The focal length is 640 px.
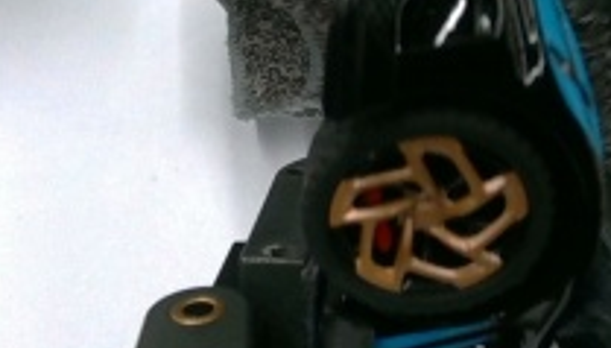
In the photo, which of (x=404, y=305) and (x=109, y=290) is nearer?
(x=404, y=305)

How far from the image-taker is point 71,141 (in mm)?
229

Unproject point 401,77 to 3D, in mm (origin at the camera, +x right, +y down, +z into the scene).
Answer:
(10, -10, 67)

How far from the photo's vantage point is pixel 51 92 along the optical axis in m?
0.243

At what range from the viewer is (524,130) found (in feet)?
0.217

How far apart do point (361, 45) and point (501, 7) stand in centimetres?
1.5

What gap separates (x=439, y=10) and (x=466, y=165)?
0.055ft

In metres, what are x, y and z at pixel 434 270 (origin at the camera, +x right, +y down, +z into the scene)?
(0.015, 0.011, 0.072)

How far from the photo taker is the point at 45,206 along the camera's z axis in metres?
0.216

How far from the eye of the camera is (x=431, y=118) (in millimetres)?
67

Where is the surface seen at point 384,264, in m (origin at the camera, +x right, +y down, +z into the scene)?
(0.009, 0.010, 0.073)

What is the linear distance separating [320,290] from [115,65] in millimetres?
195

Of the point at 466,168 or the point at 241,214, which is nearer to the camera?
the point at 466,168

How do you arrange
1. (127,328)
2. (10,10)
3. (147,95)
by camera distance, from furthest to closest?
(10,10) > (147,95) > (127,328)

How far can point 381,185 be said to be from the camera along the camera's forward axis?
70 millimetres

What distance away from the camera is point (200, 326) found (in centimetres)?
6.8

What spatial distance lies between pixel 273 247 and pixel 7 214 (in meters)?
0.167

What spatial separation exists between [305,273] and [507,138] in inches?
1.06

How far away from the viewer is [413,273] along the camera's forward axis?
7.3cm

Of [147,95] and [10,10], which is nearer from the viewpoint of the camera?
[147,95]

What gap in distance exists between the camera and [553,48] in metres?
0.065

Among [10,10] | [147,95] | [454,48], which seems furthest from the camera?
[10,10]
